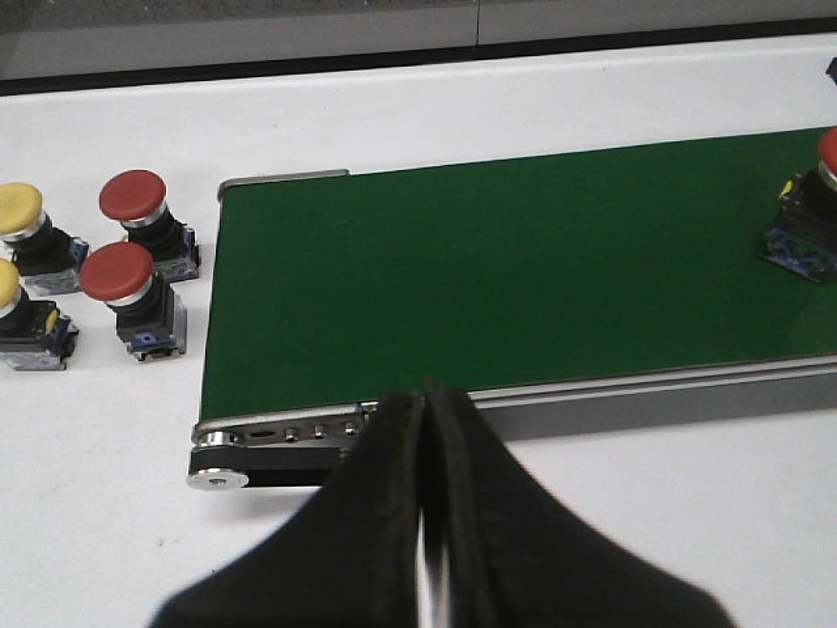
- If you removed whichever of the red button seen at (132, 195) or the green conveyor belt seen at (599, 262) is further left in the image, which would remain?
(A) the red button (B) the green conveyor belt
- B
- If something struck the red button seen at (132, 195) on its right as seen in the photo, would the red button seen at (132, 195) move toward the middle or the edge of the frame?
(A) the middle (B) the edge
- B
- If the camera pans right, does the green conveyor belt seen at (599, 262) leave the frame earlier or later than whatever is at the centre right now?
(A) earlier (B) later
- B
